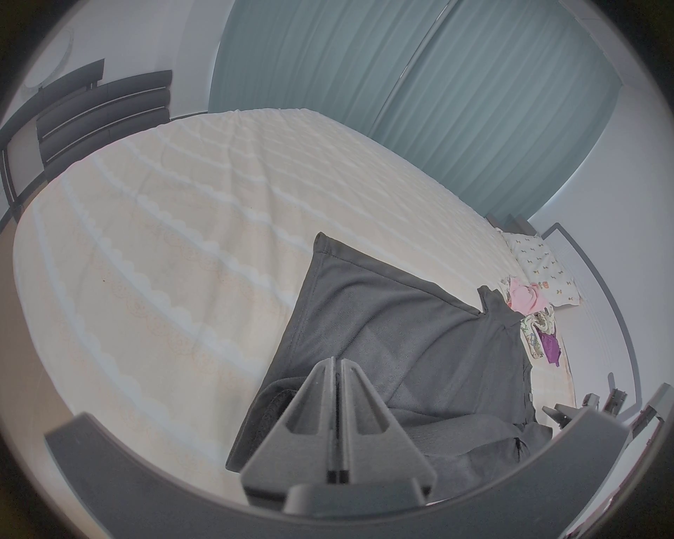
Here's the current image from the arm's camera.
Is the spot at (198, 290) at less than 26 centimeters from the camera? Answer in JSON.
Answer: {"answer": true}
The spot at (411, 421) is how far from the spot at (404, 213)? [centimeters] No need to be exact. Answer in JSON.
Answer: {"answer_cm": 42}
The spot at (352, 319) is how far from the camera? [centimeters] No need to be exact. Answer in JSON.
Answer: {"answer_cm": 19}
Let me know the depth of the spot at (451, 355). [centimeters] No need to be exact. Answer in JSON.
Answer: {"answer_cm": 22}
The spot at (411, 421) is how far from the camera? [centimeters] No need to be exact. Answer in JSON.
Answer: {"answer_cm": 14}
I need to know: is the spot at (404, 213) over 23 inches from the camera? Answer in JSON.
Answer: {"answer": false}
